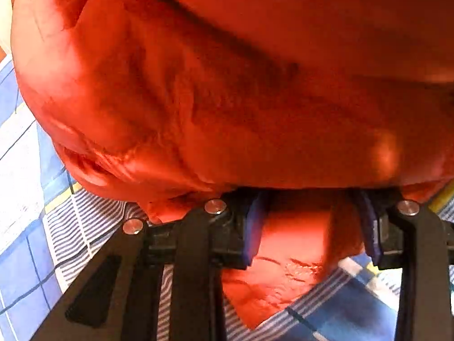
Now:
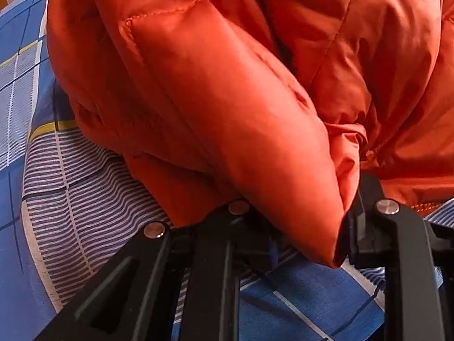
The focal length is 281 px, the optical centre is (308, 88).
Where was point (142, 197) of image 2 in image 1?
hidden
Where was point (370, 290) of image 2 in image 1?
hidden
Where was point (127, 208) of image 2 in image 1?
hidden
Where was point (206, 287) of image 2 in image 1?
on the gripper
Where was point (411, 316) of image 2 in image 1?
on the gripper
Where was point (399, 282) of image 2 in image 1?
on the gripper
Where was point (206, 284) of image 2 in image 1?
on the gripper
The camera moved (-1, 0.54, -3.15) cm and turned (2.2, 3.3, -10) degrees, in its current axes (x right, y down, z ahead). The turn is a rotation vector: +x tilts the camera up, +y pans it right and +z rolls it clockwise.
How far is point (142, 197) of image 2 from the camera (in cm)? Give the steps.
Match in image 1: hidden, so can't triangulate
Depth ≈ 14.3 cm
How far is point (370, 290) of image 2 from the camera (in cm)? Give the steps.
Match in image 1: hidden, so can't triangulate
Depth ≈ 13.2 cm
